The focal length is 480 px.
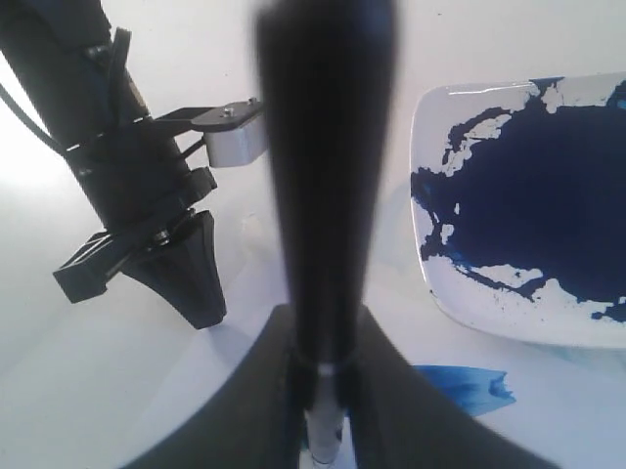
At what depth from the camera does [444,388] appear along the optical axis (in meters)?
0.294

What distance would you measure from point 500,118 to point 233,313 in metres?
0.275

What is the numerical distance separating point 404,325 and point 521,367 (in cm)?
7.4

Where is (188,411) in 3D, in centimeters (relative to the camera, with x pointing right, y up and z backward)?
(-8.0, -12.9, -31.5)

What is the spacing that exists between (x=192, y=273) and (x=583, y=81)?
356mm

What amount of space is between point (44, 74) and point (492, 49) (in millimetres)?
408

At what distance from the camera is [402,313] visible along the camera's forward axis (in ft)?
1.082

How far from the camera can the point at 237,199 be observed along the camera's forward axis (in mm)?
426

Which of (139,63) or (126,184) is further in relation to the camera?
(139,63)

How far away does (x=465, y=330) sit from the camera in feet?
1.029

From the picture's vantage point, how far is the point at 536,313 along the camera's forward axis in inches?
11.94

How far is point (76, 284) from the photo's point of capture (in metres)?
0.243

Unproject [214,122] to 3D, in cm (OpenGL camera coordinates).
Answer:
(-5.4, 5.0, -26.5)

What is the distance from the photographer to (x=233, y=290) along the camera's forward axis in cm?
36.7

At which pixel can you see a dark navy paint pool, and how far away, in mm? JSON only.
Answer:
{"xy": [548, 195], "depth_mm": 358}

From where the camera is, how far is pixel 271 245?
1.269 ft

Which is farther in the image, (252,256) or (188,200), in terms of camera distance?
(252,256)

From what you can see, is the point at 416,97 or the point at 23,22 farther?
the point at 416,97
